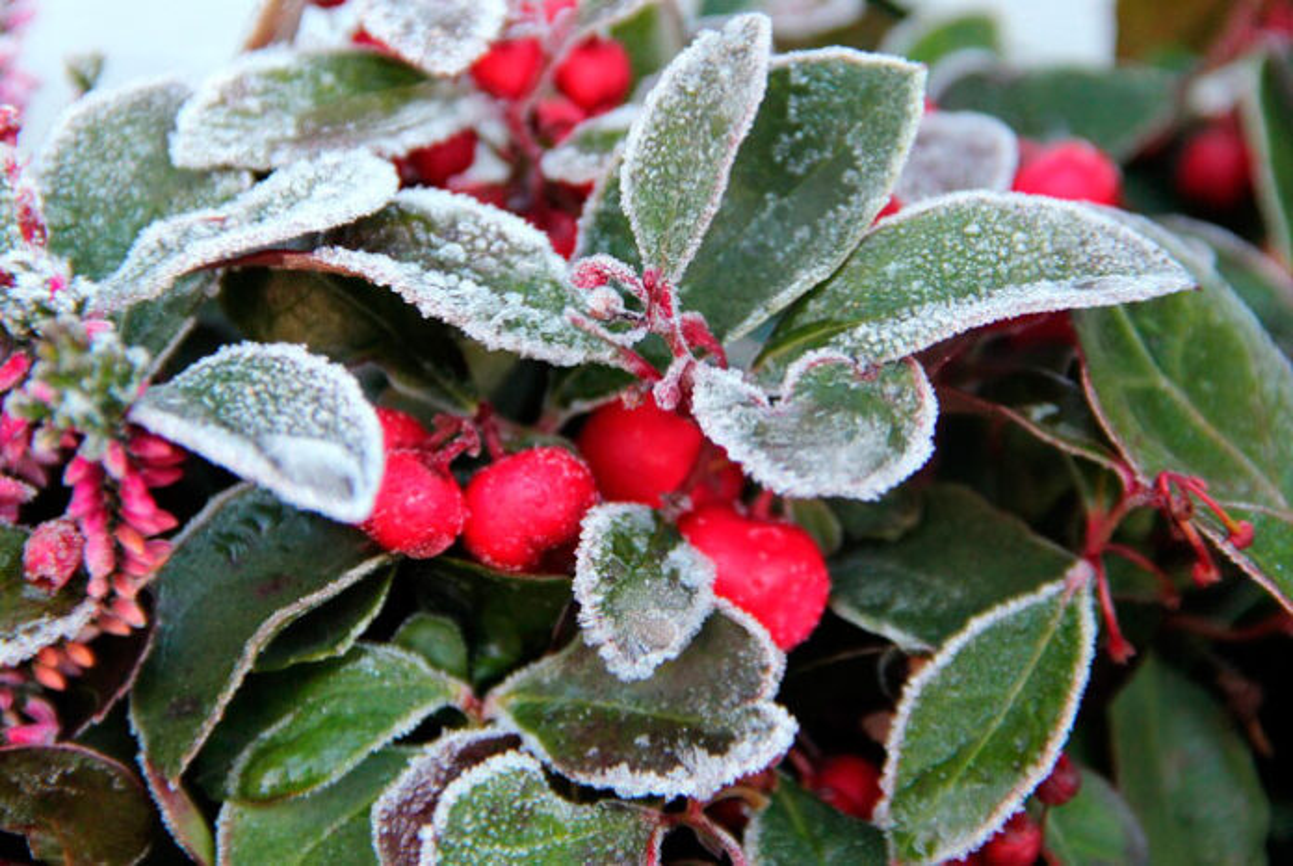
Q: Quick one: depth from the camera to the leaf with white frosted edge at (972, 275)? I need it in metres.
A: 0.119m
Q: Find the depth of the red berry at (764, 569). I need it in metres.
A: 0.124m
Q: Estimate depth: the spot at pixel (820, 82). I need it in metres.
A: 0.128m
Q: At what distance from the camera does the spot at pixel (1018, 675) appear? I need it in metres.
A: 0.126m
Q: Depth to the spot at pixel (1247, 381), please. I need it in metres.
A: 0.137m
